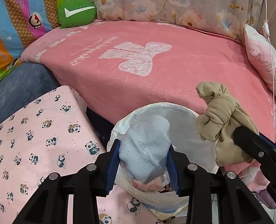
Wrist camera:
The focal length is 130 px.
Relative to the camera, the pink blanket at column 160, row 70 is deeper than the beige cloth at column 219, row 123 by 29 cm.
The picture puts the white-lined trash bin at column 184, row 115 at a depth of 34 cm.
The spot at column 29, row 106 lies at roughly 37 cm from the camera.
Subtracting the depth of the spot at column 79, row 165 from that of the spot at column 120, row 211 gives -6 cm.
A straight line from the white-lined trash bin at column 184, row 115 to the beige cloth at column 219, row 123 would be 24 cm long.
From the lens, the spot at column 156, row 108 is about 35 cm away.
